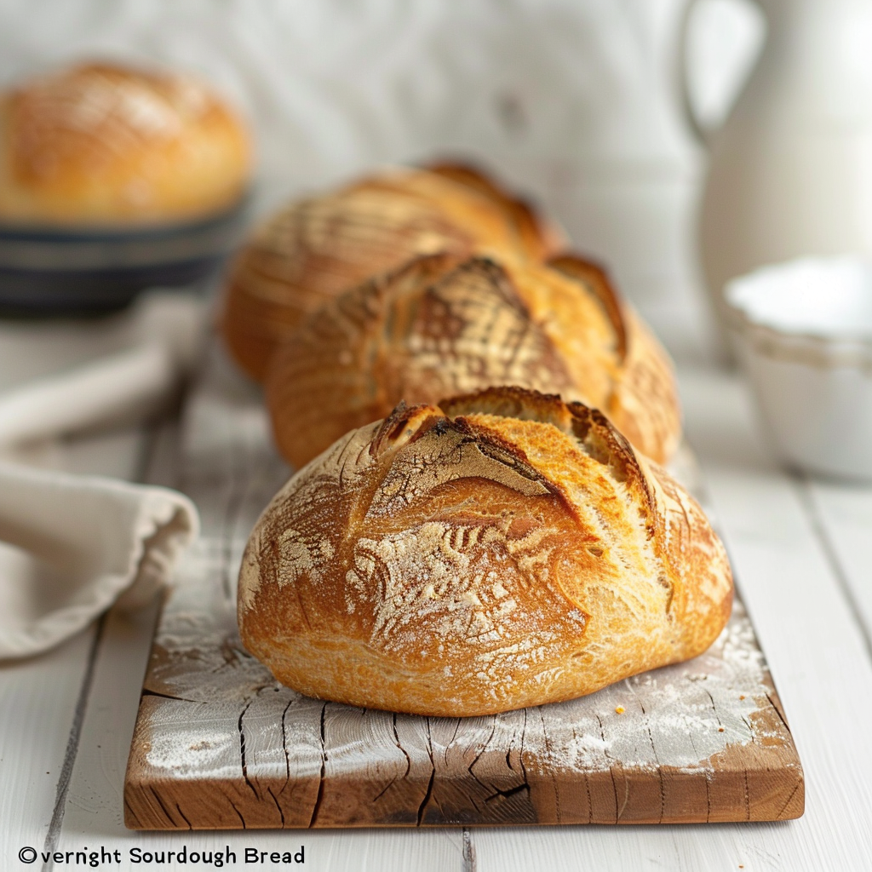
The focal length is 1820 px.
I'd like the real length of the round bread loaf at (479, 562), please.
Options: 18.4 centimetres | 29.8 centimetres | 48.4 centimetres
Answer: 18.4 centimetres
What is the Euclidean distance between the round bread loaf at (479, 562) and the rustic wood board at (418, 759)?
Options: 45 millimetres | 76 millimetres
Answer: 76 millimetres
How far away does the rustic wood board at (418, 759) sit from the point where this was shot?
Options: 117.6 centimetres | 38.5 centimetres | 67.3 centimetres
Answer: 67.3 centimetres
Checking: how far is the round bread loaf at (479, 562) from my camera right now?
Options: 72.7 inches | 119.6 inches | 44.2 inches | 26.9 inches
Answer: 26.9 inches
